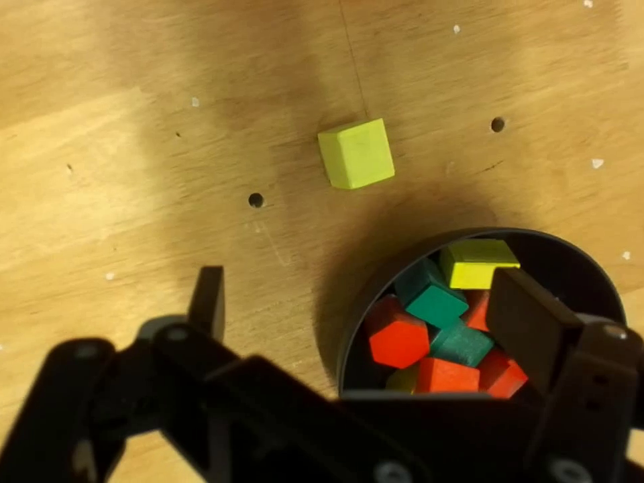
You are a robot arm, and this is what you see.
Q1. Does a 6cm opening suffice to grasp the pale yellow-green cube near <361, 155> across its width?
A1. Yep

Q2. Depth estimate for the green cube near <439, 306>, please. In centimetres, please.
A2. 29.1cm

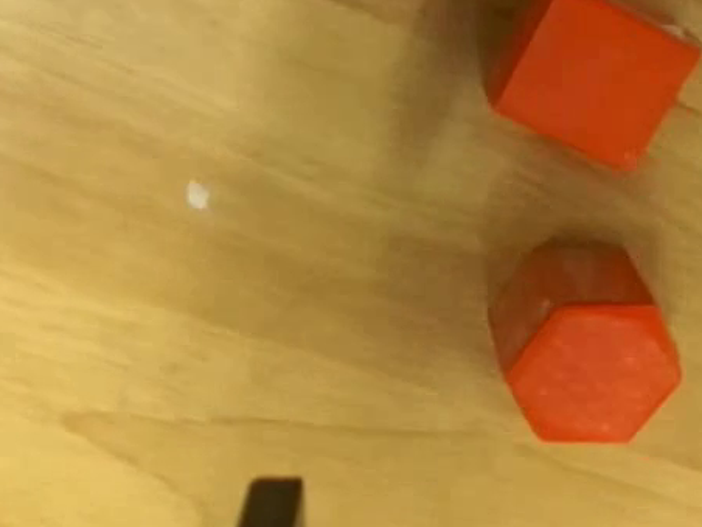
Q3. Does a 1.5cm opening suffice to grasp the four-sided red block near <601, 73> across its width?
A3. Nope

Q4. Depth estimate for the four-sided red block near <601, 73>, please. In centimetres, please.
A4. 21.7cm

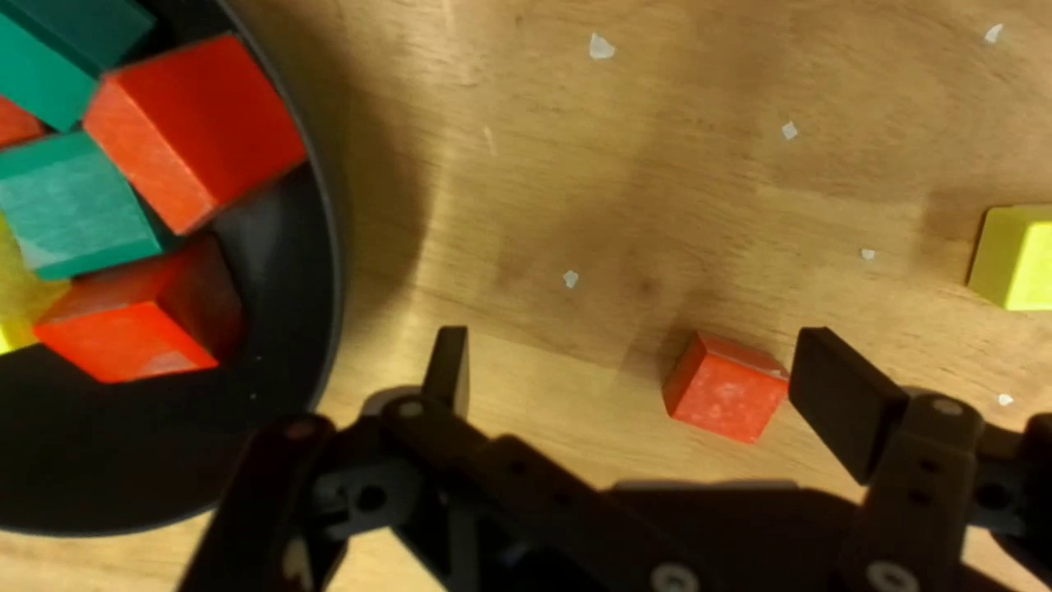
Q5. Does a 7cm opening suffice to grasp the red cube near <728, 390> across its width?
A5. Yep

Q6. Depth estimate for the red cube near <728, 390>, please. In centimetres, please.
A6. 19.8cm

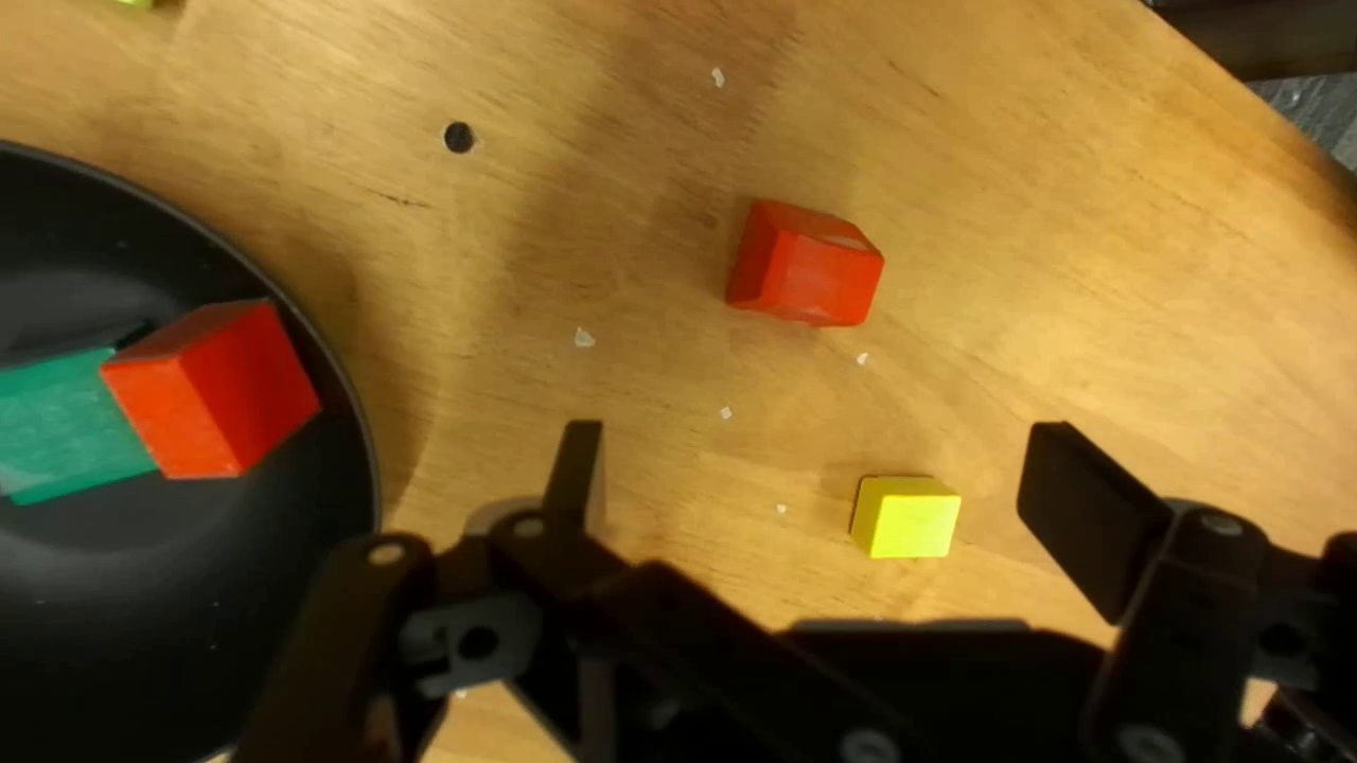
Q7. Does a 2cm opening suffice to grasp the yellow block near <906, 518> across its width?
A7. Nope

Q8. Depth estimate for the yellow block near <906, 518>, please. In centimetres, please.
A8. 31.1cm

